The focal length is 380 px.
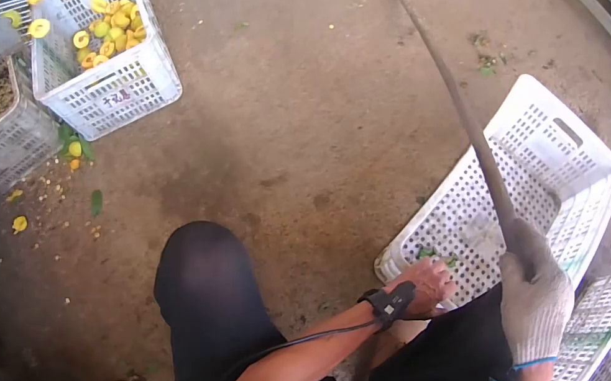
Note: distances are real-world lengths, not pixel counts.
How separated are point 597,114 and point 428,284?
93.5cm

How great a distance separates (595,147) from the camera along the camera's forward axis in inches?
28.13

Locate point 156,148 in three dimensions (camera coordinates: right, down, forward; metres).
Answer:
(-0.409, -0.111, 0.991)

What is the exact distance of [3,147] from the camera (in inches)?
32.42

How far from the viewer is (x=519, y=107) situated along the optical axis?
0.822 m

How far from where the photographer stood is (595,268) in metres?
0.857

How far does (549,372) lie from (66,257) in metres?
1.070

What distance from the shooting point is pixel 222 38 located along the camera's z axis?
108.0 cm

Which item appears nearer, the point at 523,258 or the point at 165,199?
the point at 523,258

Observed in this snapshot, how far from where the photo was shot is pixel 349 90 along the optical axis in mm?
1023

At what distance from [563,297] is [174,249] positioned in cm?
43.7

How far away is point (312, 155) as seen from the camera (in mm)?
967

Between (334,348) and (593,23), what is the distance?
1.600 meters

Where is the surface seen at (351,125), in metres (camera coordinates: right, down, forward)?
(0.122, -0.169, 0.998)

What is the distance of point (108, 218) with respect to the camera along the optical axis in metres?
0.935

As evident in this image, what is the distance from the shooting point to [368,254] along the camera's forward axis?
894 mm

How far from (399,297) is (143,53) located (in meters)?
0.763

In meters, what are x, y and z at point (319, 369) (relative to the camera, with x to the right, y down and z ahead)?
(0.022, 0.210, 0.412)

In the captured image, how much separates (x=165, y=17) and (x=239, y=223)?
75.8 centimetres
